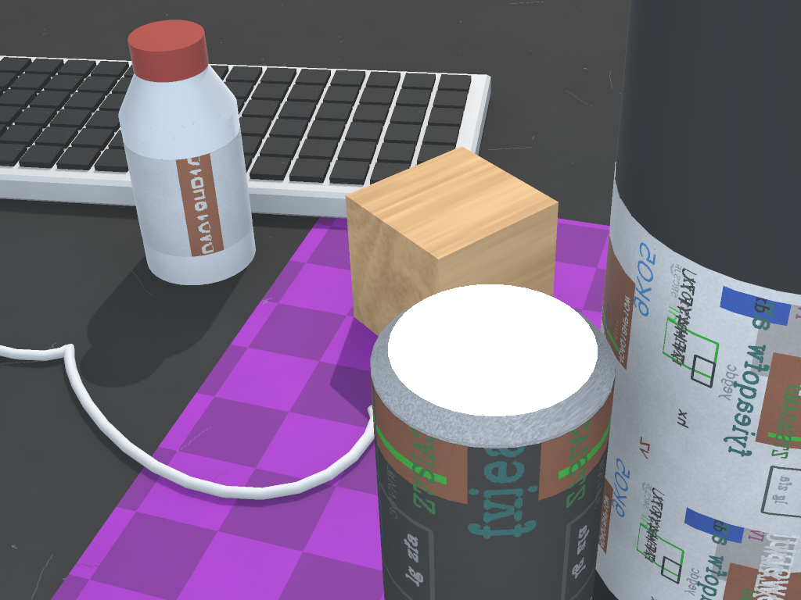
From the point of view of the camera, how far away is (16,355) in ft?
1.522

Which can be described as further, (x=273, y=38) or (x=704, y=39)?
(x=273, y=38)

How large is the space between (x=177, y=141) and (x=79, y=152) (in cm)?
12.3

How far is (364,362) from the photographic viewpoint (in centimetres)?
45.9

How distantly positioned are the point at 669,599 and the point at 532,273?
177mm

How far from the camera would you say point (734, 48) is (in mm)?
209

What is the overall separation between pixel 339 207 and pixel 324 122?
0.215ft

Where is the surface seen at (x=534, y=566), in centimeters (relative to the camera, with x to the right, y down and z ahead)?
(2.9, 5.8, 25.7)

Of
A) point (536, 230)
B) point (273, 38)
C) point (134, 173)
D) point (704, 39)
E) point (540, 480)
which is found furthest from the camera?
point (273, 38)

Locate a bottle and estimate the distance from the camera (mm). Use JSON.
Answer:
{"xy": [185, 158], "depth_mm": 468}

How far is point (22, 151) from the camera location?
1.871 feet

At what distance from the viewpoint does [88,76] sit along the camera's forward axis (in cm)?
63.2

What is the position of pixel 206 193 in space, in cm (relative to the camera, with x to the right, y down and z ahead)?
(-8.0, -4.4, 48.0)

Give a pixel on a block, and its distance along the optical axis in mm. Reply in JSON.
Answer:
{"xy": [446, 235], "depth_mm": 423}

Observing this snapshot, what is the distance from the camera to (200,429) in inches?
16.95

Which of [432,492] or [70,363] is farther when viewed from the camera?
[70,363]

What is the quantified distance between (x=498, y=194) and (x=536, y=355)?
0.662ft

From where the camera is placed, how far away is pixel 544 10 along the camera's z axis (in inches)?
28.65

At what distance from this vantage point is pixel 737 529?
0.885 feet
